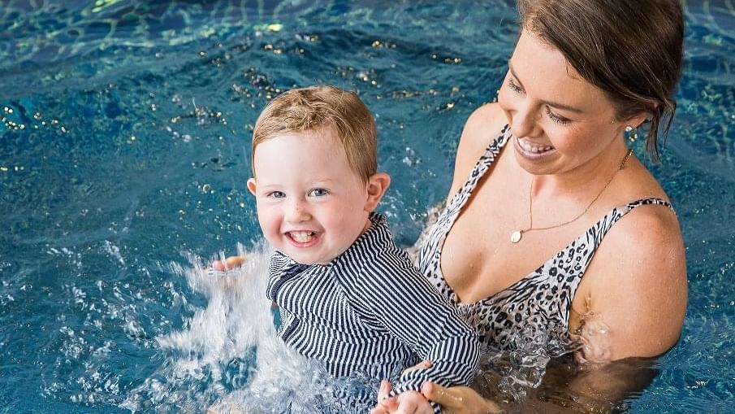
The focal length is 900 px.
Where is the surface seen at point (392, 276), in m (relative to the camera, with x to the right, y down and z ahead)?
(0.06, 0.18, 2.27)

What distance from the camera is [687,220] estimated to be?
3713mm

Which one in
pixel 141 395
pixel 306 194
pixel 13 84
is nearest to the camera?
pixel 306 194

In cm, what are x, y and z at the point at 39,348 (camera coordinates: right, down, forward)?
(-111, 48, 303)

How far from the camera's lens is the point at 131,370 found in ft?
9.70

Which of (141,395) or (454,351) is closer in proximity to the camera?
(454,351)

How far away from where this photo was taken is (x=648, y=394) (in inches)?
109

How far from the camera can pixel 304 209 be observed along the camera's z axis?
7.15ft

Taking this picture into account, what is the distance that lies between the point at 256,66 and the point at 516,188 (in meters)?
2.32

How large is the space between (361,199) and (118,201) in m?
1.85

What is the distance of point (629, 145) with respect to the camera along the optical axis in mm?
4148

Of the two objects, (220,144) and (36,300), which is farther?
(220,144)

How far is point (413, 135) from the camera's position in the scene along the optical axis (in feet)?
14.1

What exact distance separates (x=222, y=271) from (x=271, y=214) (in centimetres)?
87

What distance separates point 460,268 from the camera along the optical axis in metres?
2.80

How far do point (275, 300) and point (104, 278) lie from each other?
1099mm

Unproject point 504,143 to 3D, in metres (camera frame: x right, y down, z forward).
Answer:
(0.45, -0.21, 2.95)

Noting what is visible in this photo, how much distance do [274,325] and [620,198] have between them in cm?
125

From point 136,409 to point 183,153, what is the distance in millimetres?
1583

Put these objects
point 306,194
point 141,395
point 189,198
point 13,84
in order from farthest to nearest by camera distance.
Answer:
point 13,84
point 189,198
point 141,395
point 306,194

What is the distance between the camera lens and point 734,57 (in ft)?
15.6

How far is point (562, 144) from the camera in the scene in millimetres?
2350

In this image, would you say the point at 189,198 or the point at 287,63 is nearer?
the point at 189,198
